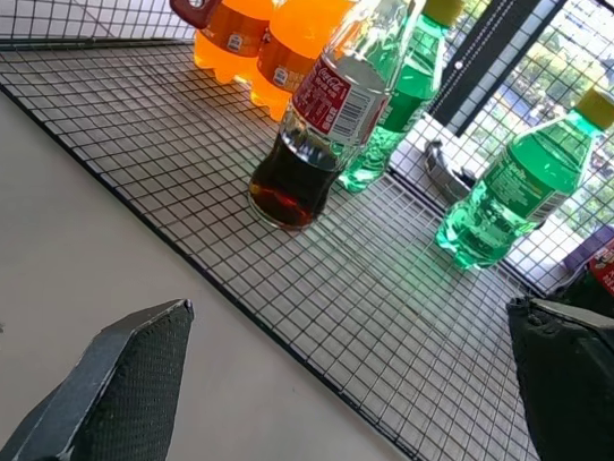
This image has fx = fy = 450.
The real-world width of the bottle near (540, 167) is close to six centimetres.
